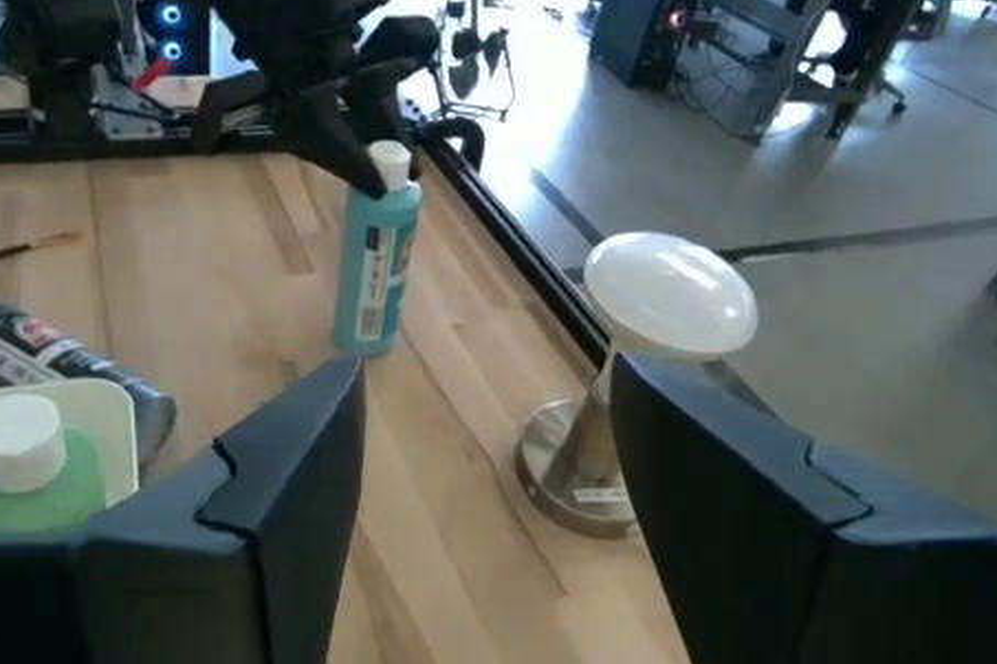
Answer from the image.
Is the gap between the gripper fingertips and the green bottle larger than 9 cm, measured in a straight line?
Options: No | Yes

Yes

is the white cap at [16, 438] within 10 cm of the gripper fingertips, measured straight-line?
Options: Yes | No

No

